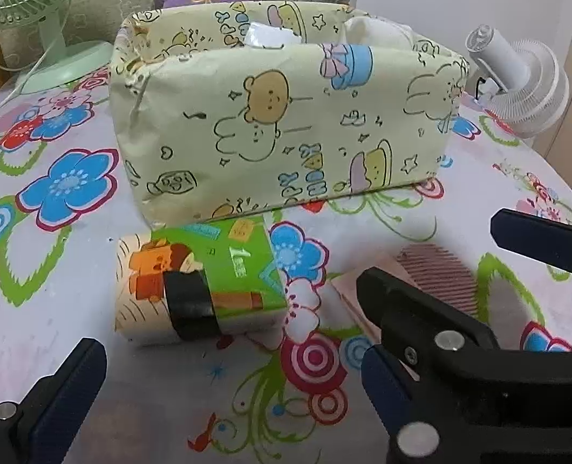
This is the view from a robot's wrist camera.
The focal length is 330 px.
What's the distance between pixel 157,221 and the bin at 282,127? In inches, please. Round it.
3in
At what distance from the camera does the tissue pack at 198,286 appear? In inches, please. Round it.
5in
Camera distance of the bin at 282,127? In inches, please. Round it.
6in
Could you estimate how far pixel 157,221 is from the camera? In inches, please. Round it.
7in
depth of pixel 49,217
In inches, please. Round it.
7in
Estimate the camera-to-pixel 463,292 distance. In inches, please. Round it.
7in
